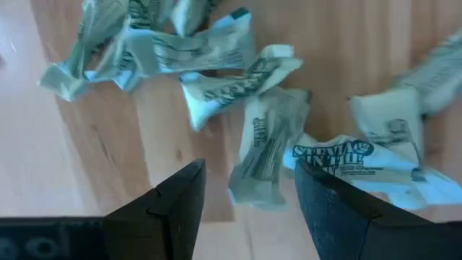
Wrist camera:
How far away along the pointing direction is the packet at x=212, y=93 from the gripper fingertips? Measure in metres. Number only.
0.011
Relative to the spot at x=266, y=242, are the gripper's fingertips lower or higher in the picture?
higher
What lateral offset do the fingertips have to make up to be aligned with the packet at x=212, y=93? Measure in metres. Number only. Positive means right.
-0.019
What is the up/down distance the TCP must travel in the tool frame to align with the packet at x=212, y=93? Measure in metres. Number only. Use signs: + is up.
0.035
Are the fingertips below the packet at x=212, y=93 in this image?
yes
